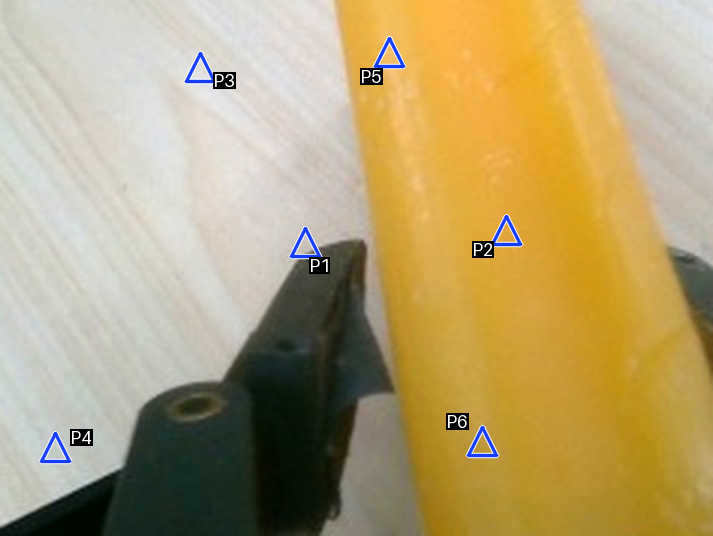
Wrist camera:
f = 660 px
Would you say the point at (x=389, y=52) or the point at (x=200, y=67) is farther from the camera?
The point at (x=200, y=67) is deeper.
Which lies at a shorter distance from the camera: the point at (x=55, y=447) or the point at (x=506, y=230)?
The point at (x=506, y=230), it seems.
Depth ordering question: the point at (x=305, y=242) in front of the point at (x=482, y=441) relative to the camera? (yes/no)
no
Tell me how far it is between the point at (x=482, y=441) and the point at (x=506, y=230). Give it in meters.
About 0.024 m apart.
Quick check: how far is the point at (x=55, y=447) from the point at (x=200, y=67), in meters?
Roughly 0.094 m in a straight line.
